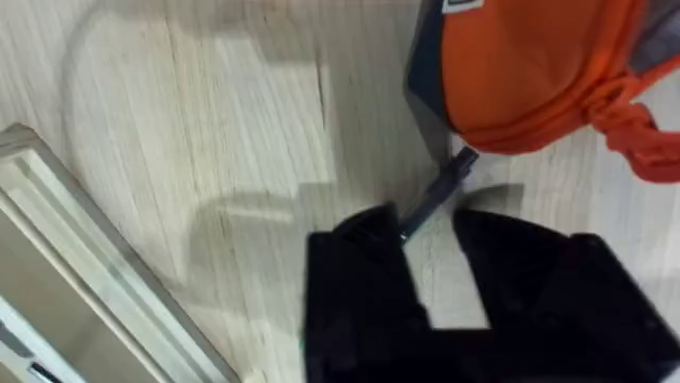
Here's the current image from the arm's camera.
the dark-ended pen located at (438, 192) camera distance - 8 in
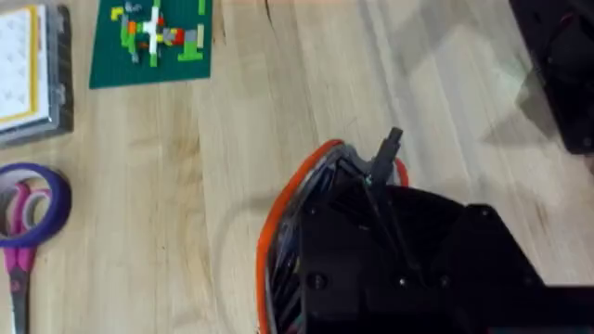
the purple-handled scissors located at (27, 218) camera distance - 15 in
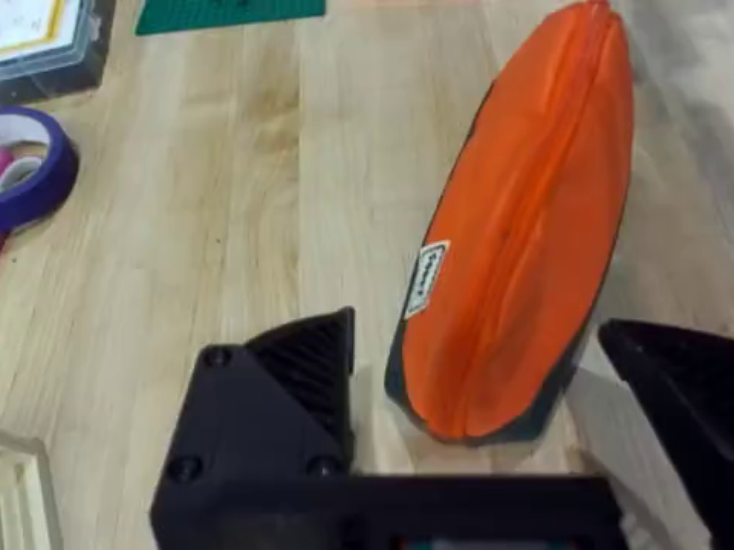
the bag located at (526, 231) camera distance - 8 in
